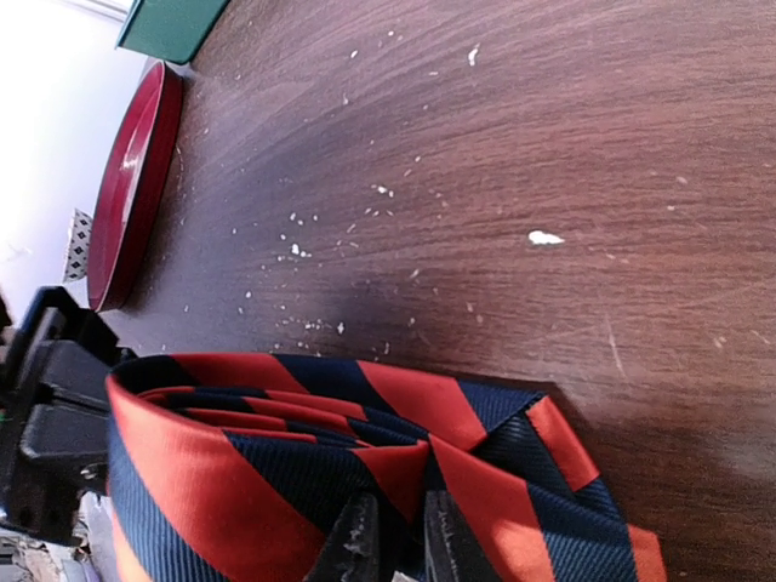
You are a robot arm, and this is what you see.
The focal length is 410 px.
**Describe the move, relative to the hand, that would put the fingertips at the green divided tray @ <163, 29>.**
The move is 22.5 centimeters left, 19.8 centimeters up and 31.1 centimeters forward.

